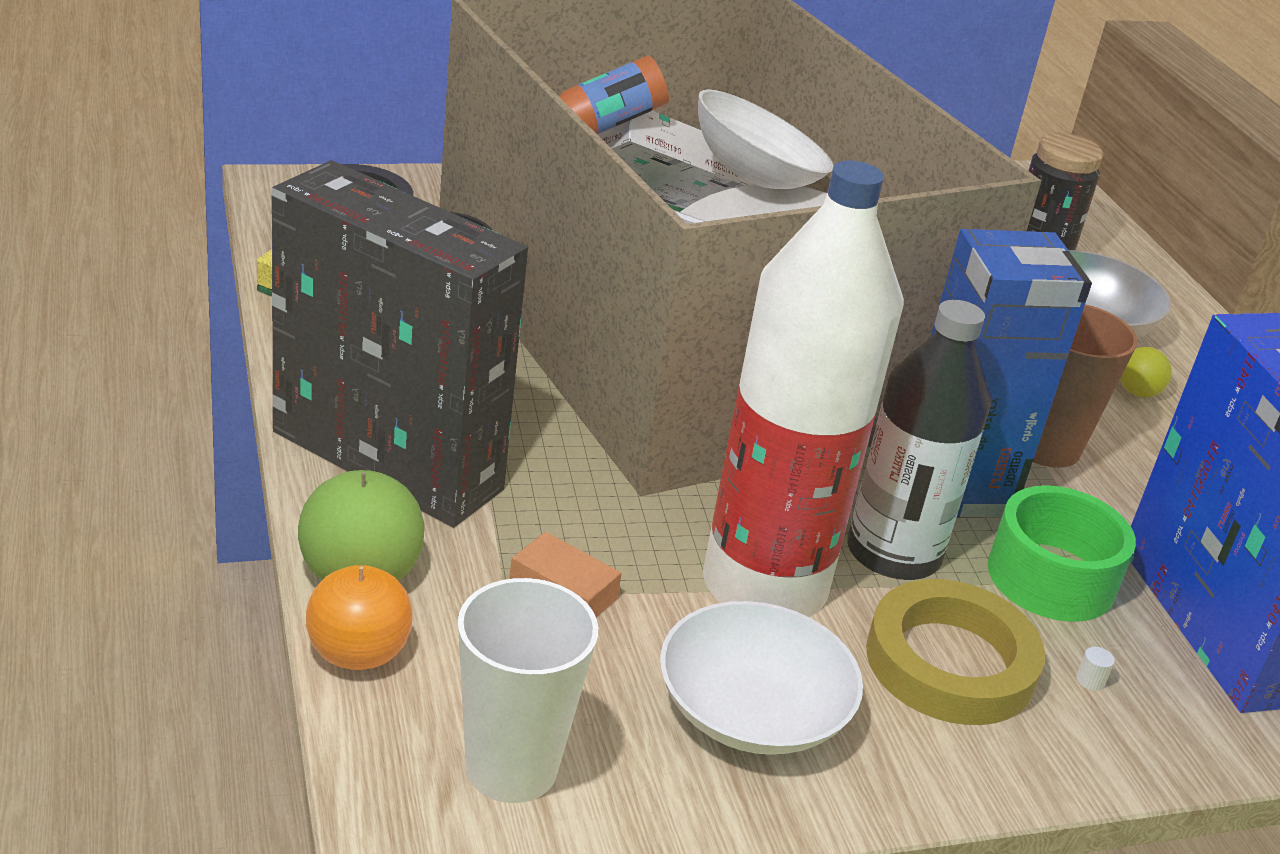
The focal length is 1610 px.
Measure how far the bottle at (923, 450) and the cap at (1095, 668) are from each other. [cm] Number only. 18.0
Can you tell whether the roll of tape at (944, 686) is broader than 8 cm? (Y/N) Y.
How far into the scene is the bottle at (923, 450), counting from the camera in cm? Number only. 106.3
